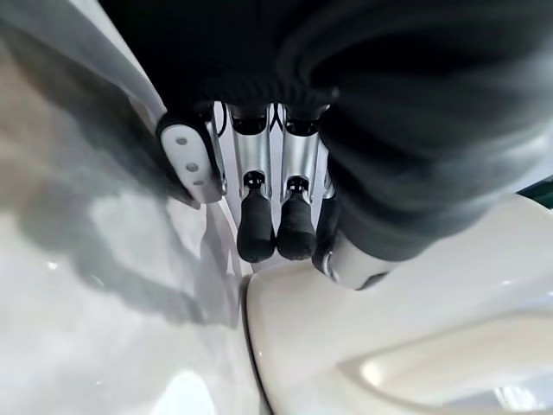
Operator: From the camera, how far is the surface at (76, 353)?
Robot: ~4.9 cm.
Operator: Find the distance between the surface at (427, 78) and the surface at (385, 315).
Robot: ~13.6 cm.
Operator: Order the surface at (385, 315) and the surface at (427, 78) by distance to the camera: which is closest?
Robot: The surface at (427, 78).
